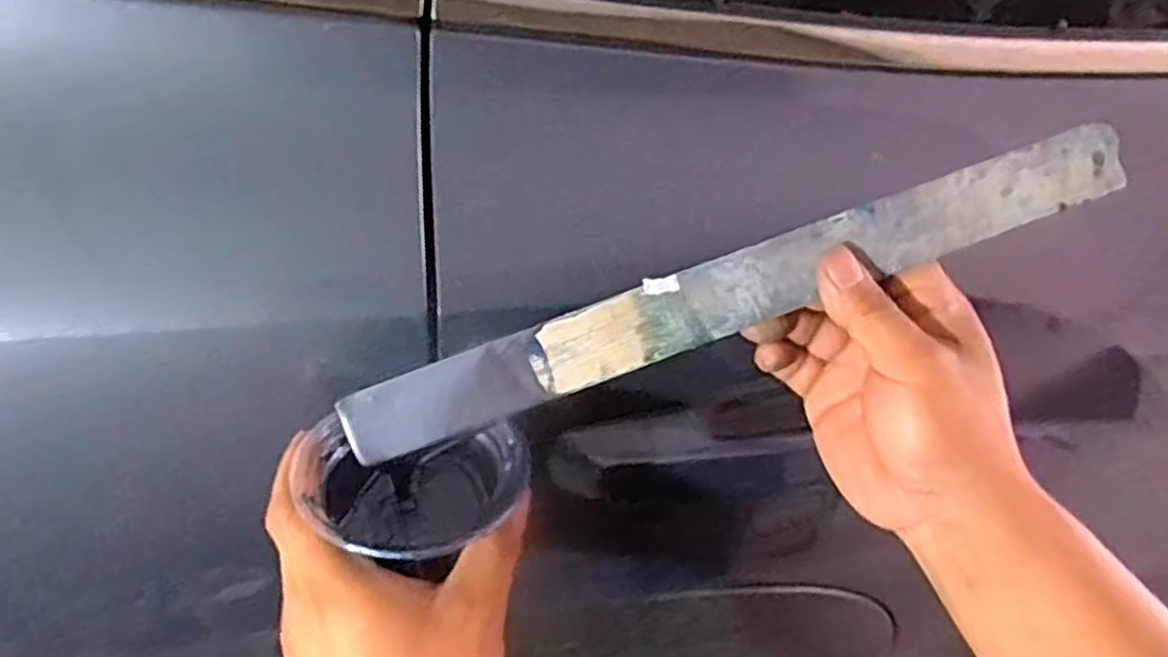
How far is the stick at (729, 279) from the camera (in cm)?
32.1
